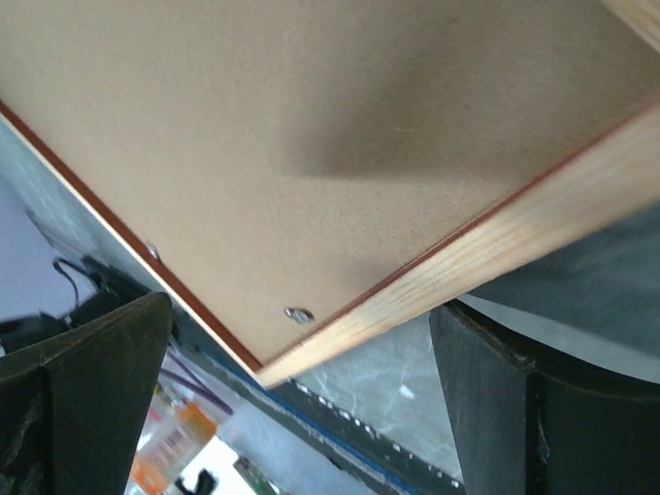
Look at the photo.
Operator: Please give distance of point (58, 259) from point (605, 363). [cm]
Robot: 81.2 cm
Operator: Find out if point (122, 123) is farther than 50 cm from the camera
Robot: no
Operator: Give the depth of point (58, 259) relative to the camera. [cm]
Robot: 73.9 cm
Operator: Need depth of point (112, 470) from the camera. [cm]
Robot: 10.6 cm
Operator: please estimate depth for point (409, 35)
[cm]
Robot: 10.4 cm
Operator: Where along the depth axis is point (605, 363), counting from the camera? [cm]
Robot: 13.4 cm
